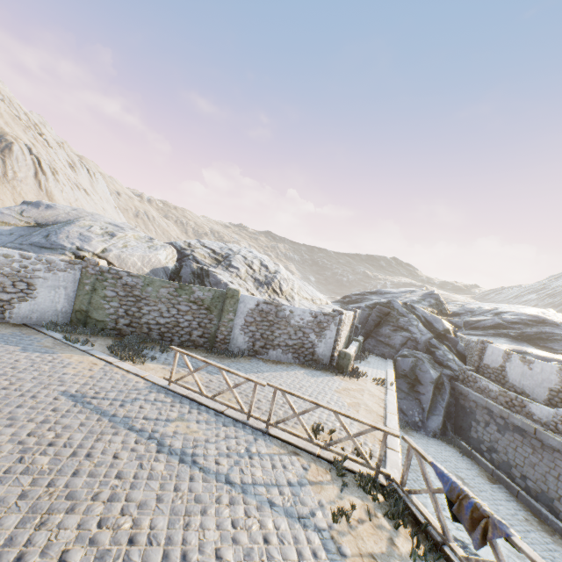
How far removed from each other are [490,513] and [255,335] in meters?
10.9

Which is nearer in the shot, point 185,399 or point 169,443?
point 169,443

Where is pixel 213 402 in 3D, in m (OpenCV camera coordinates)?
(-2.03, 3.68, 8.51)

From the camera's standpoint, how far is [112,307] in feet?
41.6

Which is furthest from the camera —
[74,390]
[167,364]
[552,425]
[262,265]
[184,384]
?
[262,265]

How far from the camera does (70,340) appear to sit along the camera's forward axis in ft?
34.8

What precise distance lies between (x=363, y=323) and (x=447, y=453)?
11.6 m

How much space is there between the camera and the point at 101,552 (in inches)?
149

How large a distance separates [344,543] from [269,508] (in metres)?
1.37

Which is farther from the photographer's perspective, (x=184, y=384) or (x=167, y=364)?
(x=167, y=364)

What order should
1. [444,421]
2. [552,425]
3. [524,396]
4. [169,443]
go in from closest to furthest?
[169,443]
[552,425]
[524,396]
[444,421]

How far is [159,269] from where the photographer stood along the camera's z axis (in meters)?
16.3

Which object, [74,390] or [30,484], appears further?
[74,390]

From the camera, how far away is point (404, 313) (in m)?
23.0

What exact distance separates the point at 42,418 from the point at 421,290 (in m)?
33.7

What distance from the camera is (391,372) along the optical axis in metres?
17.0

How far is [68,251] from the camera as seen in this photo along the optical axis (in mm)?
13172

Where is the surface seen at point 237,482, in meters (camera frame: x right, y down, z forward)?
(-0.86, 4.01, 5.59)

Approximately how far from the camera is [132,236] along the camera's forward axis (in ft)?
56.0

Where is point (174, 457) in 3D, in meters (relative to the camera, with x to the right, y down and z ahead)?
(-2.24, 3.70, 5.90)

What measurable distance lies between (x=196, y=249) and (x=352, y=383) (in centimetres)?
1494

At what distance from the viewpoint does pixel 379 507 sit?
5781mm

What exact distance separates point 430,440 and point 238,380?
13538mm
